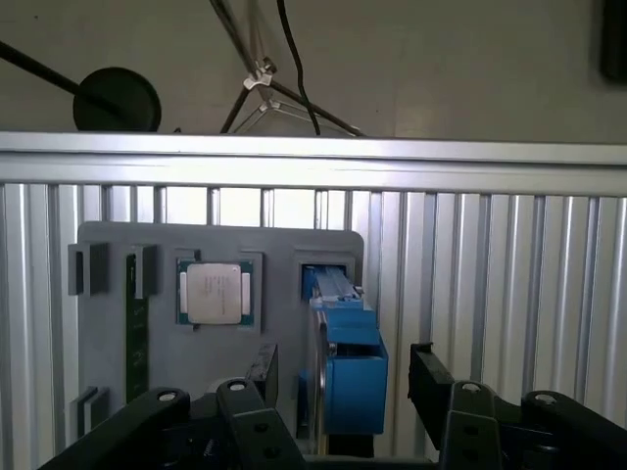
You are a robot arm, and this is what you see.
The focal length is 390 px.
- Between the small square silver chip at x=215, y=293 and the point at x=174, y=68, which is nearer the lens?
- the small square silver chip at x=215, y=293
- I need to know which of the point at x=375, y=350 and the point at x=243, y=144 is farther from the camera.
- the point at x=243, y=144
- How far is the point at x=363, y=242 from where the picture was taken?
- 27.9 cm
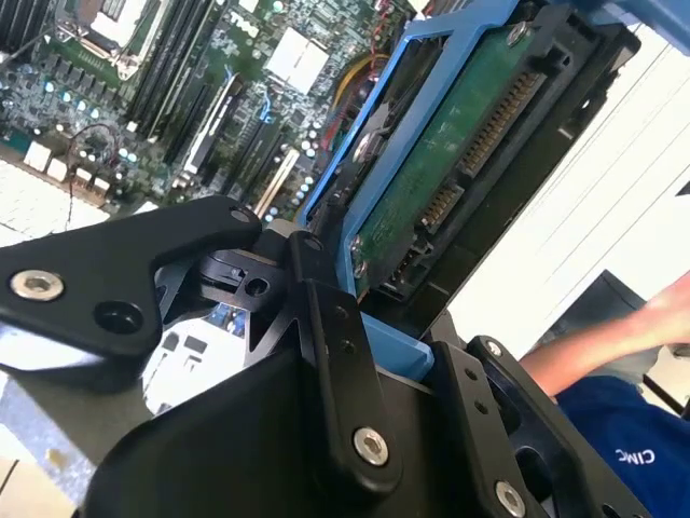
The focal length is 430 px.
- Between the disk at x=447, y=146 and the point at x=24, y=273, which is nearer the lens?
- the point at x=24, y=273
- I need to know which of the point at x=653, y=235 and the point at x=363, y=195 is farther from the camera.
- the point at x=653, y=235
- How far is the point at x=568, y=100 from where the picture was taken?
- 9.8 cm
